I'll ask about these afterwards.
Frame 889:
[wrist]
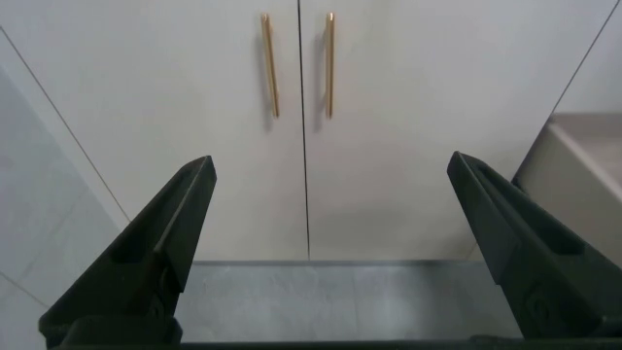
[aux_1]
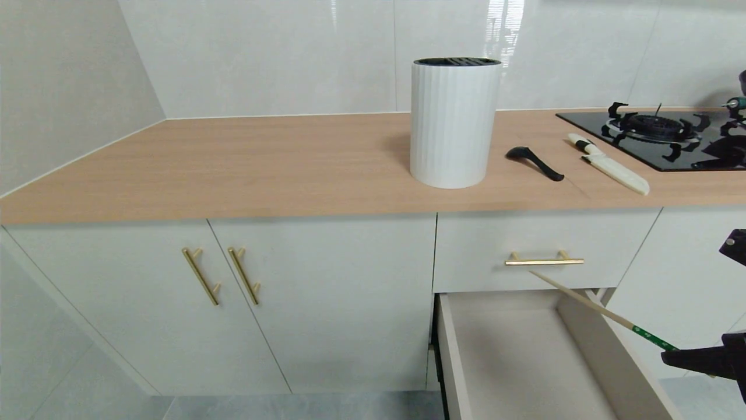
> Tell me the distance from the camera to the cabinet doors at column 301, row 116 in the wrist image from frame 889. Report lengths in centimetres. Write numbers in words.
Fifty centimetres
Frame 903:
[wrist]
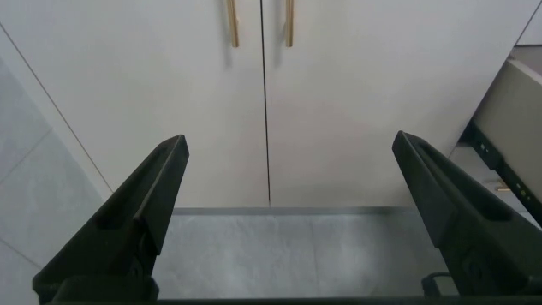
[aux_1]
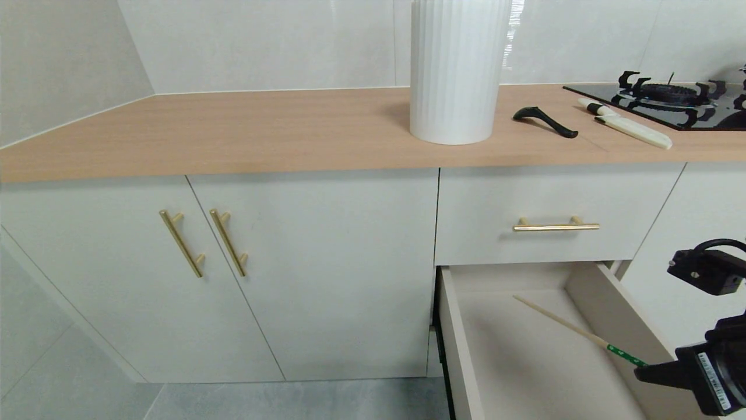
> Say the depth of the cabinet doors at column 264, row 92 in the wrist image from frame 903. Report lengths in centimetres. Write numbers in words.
Forty-six centimetres
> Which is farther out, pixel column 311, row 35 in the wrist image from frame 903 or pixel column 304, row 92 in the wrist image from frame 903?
Pixel column 304, row 92 in the wrist image from frame 903
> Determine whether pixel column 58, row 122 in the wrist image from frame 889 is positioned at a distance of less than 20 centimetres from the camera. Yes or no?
No
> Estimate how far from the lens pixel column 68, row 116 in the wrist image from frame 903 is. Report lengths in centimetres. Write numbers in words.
Fifty centimetres
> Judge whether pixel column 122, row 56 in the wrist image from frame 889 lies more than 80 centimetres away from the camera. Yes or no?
No
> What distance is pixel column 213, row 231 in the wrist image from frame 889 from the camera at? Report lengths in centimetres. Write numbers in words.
Sixty-nine centimetres
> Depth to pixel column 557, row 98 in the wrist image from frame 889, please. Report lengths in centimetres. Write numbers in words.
Forty-eight centimetres
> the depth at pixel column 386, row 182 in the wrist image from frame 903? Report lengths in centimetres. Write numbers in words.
Sixty-three centimetres
